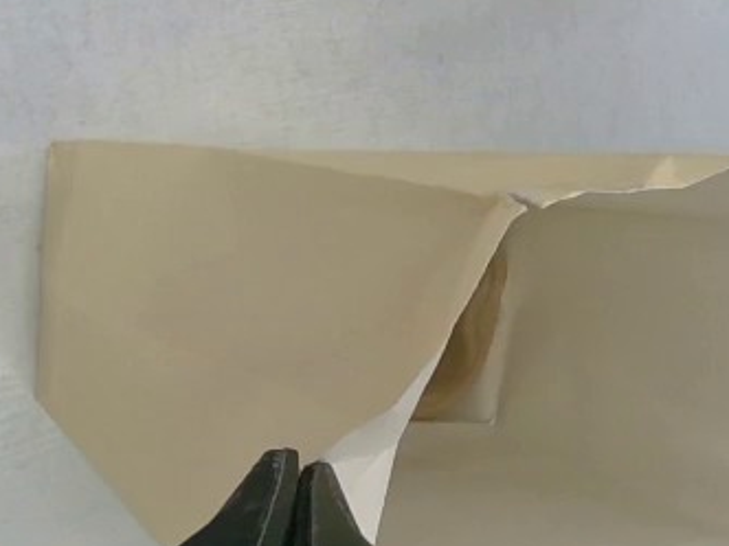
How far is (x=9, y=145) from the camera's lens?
346 millimetres

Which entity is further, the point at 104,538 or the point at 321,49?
the point at 321,49

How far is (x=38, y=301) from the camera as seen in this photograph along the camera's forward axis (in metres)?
0.357

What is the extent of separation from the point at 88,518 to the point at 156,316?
17.0 cm

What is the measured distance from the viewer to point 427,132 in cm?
45.6

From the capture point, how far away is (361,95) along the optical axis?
0.432 m

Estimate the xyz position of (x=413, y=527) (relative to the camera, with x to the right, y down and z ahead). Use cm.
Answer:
(1.8, 9.4, 31.3)

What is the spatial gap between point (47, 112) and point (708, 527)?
0.305 metres

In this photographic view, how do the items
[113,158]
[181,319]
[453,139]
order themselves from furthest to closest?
[453,139] → [113,158] → [181,319]

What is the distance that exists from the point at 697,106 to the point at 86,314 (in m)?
0.424

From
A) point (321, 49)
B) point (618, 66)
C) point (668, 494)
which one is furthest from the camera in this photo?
point (618, 66)

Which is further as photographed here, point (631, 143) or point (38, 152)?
point (631, 143)

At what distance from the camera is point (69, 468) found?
0.371m

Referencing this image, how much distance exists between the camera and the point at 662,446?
0.351 m

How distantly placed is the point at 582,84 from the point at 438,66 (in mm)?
103

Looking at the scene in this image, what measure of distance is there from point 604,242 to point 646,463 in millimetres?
95

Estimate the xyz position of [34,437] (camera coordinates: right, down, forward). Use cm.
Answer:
(-14.3, 7.1, 36.2)

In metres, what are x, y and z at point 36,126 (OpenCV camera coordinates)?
(-0.132, -0.059, 0.350)

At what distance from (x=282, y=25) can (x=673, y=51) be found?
26.7cm

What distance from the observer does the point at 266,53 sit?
0.403m

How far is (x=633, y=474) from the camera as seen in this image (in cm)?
35.8

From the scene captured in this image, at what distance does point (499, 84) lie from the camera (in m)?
0.478
